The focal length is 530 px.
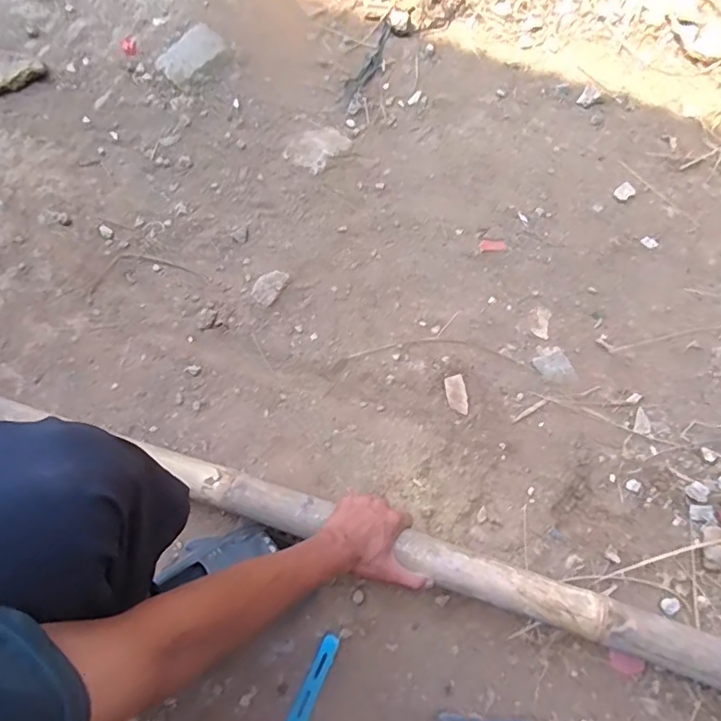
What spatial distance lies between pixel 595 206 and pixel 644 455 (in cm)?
43.2

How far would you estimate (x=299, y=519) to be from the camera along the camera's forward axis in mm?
702

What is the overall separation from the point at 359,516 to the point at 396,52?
2.925ft

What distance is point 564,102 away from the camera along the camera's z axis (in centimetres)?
100.0

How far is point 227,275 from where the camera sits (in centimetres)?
90.7

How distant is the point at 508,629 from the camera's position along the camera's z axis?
29.05 inches

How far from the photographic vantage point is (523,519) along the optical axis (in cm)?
77.1

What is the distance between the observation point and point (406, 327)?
0.87 meters

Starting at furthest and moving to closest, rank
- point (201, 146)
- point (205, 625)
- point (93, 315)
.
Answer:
point (201, 146), point (93, 315), point (205, 625)

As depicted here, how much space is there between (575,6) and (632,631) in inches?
44.09

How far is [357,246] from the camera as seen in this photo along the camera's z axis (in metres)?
0.92

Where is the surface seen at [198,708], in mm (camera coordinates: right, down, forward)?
(-218, 467, 710)

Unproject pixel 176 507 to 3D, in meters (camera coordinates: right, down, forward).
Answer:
(-0.193, 0.155, 0.558)

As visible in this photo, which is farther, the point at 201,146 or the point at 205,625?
the point at 201,146

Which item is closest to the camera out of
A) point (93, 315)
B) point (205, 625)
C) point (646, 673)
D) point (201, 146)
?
point (205, 625)

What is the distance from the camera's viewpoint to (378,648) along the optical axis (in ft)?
2.38

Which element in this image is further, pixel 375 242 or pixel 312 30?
pixel 312 30

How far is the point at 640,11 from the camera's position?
104.7 centimetres

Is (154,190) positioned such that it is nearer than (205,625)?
No

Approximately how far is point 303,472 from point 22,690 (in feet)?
1.77

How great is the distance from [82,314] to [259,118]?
488 millimetres

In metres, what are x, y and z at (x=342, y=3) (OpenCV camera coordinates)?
(-0.038, -0.733, 1.087)

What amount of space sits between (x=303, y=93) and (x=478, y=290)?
1.699 ft
